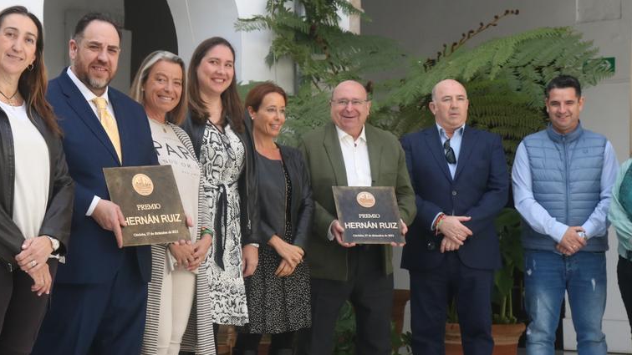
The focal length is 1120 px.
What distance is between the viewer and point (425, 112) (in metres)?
6.86

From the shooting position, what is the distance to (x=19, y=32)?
3.79 metres

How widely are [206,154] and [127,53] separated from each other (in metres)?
4.78

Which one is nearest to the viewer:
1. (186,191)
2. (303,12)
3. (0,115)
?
(0,115)

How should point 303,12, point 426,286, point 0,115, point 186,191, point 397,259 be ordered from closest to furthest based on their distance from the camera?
point 0,115
point 186,191
point 426,286
point 303,12
point 397,259

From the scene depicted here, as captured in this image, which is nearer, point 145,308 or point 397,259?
point 145,308

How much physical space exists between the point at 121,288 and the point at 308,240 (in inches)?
54.1

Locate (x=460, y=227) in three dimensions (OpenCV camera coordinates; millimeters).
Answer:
(732, 255, 5697)

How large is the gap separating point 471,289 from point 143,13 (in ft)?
21.0

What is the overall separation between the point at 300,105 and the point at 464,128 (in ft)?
3.55

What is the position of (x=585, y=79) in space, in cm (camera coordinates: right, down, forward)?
(155, -56, 645)

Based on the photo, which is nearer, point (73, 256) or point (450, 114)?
point (73, 256)

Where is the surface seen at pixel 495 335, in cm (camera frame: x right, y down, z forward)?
(105, 92, 655)

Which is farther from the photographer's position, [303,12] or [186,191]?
[303,12]

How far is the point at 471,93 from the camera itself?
6866mm

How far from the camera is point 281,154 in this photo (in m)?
5.40

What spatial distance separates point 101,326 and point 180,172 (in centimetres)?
72

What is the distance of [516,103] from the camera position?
22.2 ft

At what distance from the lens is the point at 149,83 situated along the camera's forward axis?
468cm

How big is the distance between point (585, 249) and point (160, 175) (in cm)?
269

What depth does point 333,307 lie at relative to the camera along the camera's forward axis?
553 centimetres

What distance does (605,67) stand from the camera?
6452mm

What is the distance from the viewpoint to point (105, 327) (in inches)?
169
